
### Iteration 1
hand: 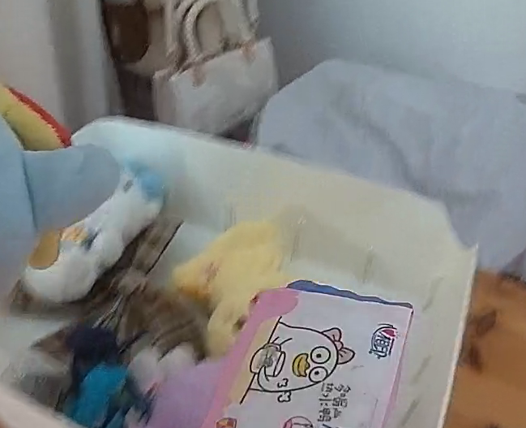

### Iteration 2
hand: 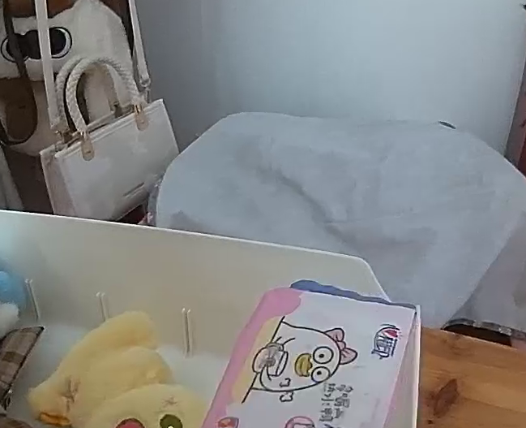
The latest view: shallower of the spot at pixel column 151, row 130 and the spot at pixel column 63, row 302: The spot at pixel column 63, row 302
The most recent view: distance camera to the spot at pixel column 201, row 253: 10.0 inches
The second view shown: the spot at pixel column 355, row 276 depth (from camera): 9.3 inches
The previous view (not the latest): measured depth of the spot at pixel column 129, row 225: 13.8 inches
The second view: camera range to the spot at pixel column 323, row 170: 24.3 inches
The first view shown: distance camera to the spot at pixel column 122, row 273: 13.4 inches
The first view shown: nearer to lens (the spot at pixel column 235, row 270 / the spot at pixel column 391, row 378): The spot at pixel column 391, row 378
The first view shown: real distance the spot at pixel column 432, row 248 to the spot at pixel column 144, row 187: 8.5 inches
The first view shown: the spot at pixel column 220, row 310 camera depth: 11.1 inches
